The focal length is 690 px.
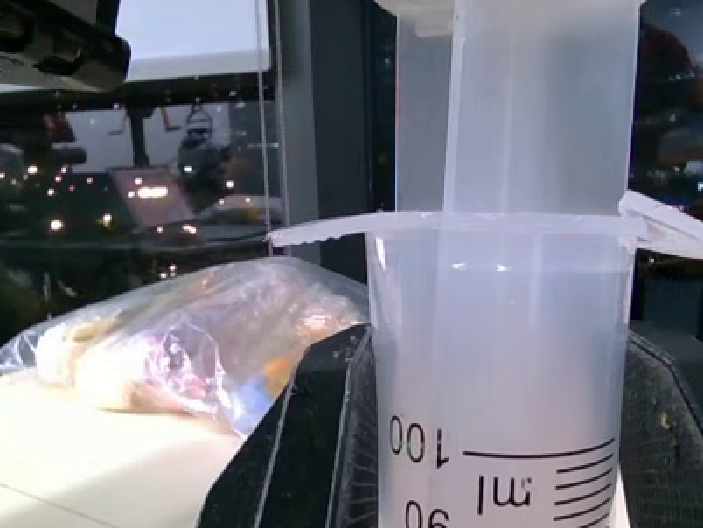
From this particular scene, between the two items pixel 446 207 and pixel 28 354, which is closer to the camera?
pixel 446 207

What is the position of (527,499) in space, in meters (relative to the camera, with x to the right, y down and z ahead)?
(0.022, 0.029, 0.082)

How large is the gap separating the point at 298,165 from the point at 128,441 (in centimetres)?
47.9

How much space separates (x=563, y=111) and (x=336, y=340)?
42 millimetres

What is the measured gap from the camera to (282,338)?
1.678 ft

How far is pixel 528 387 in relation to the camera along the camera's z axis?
81 mm

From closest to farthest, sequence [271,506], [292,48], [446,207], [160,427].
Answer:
1. [271,506]
2. [446,207]
3. [160,427]
4. [292,48]

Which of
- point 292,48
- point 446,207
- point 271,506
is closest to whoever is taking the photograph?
point 271,506

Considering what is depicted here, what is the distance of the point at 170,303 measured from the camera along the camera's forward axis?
1.818ft

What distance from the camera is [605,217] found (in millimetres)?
84

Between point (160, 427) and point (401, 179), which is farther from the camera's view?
point (160, 427)

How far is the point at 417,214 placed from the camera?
8.6cm

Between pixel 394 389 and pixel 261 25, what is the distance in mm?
837

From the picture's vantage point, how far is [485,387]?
0.082 m

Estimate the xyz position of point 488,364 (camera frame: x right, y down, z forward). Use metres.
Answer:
(0.016, 0.012, 0.081)

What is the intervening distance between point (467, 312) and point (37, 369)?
585 millimetres

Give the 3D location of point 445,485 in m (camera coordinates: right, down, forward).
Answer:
(0.012, 0.028, 0.084)

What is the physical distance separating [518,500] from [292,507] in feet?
0.110

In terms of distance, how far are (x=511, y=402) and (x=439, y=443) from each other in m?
0.010

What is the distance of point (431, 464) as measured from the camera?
0.084m

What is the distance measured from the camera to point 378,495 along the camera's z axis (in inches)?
3.46

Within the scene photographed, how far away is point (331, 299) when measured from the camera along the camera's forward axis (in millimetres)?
562

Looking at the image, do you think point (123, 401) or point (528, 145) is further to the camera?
point (123, 401)
